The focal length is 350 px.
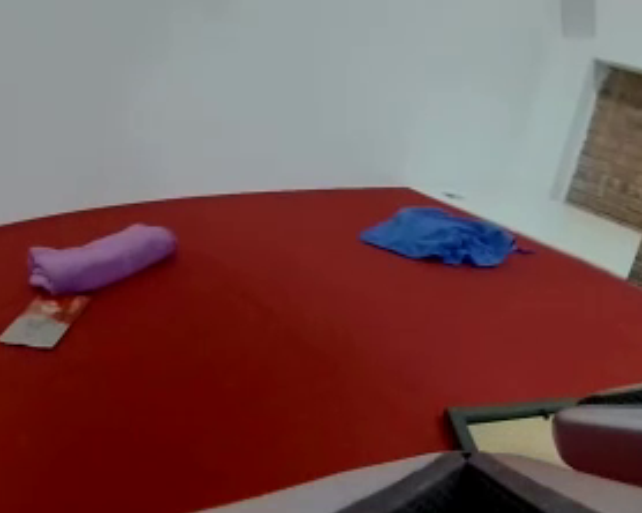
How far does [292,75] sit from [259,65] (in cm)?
6.6

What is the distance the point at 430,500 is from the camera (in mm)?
74

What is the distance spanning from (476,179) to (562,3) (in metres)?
0.861

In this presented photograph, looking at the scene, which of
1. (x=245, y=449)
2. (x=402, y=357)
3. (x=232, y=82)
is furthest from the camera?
(x=232, y=82)

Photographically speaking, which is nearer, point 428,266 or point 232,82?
point 428,266

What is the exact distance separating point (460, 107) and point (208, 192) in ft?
2.430

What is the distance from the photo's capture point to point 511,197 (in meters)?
1.080

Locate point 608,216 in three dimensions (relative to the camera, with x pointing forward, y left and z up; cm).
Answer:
(123.3, -129.0, 22.1)

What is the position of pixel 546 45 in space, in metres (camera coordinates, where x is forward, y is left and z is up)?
(1.078, -0.808, 0.882)

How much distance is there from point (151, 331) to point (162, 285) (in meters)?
0.077

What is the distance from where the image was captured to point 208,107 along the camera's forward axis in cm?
59.3

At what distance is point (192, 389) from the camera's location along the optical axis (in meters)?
0.247

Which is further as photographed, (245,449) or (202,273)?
(202,273)

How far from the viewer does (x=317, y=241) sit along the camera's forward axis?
51.2 cm

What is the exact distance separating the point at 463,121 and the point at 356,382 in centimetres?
97.0

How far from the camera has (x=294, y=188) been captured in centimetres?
75.2

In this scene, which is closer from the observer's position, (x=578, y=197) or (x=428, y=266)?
(x=428, y=266)

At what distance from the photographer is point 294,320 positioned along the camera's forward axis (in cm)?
33.2

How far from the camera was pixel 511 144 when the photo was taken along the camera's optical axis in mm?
1206

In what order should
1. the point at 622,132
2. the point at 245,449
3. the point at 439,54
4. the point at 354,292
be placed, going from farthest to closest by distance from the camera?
1. the point at 622,132
2. the point at 439,54
3. the point at 354,292
4. the point at 245,449

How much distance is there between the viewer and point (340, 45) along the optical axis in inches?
26.42

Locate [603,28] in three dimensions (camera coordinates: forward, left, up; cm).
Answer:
(100.6, -107.6, 102.7)

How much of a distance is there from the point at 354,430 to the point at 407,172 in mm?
819
